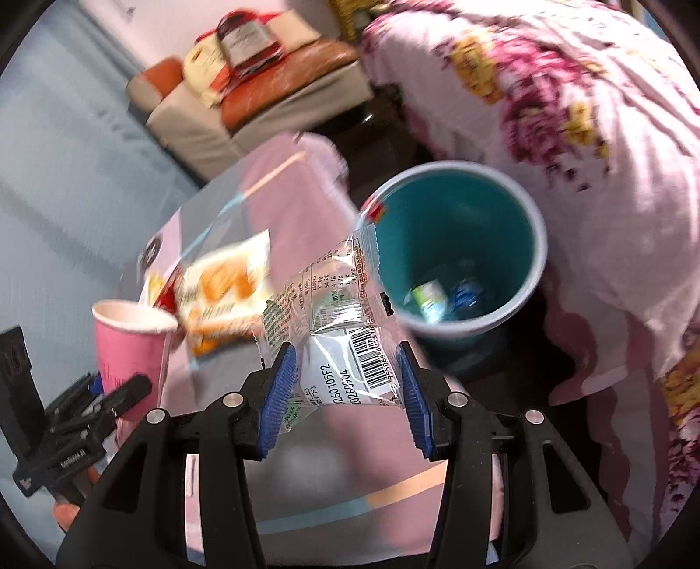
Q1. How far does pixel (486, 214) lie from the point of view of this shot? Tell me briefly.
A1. The distance between the lens and pixel (486, 214) is 0.350 m.

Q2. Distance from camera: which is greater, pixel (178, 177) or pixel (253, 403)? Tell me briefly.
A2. Between pixel (178, 177) and pixel (253, 403), the one lying at greater depth is pixel (178, 177).

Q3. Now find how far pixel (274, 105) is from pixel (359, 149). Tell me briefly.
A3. The distance of pixel (359, 149) from pixel (274, 105) is about 0.435 m.

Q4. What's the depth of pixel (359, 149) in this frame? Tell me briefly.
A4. Pixel (359, 149) appears at a camera distance of 1.126 m.

